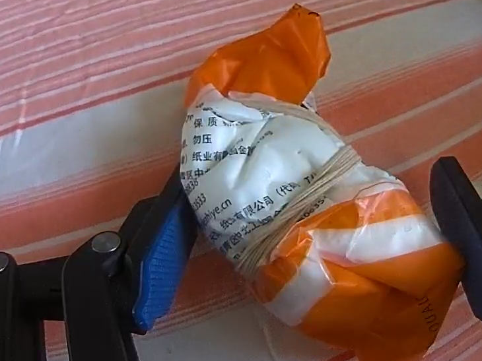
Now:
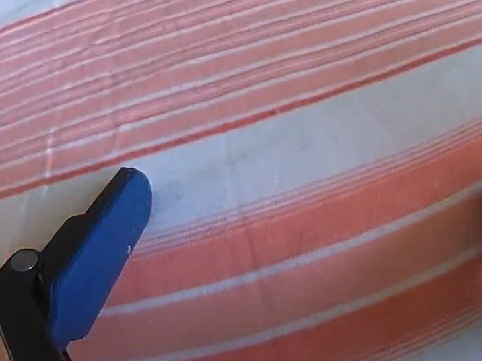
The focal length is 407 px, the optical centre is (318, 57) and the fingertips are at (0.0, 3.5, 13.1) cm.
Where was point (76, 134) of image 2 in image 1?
[48, 86]
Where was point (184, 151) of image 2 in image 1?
[146, 96]
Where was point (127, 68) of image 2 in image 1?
[95, 32]
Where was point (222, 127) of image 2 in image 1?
[178, 75]
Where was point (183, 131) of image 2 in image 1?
[145, 79]
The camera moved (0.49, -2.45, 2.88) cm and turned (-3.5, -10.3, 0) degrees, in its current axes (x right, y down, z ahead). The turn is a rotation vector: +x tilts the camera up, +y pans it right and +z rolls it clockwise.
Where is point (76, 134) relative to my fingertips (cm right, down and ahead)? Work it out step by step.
In image 1: (48, 86)
Lens distortion: too large to triangulate
Estimated depth ~ 12.3 cm
Right of the camera ~ -8.5 cm
Down from the camera ~ 2.7 cm
Offset = (right, down, depth) - fingertips = (-8.5, 2.7, 12.3) - (0.0, 3.5, 13.1) = (-8.5, -0.8, -0.8) cm
Between the fingers? no
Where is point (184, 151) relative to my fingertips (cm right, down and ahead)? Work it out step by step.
In image 1: (146, 96)
Lens distortion: significant, but it mostly cancels in the depth
Corrected for the turn = (146, 96) rotated by (3.5, 10.3, 0) degrees = (227, 69)
Shift in y = 69 - 151 = -82 px
Pixels from centre = 69 - 57 = 12 px
Depth = (focal length * move down - pixels from centre * move ahead) / shift = (407 * (-2.45) - 12 * 2.88) / (-82) = (-997.15 - 34.56) / (-82) = -1031.71 / (-82) = 12.6 cm
Right of the camera ~ -4.4 cm
Down from the camera ~ 3.1 cm
Offset = (right, down, depth) - fingertips = (-4.4, 3.1, 12.6) - (0.0, 3.5, 13.1) = (-4.4, -0.4, -0.5) cm
Between the fingers? maybe
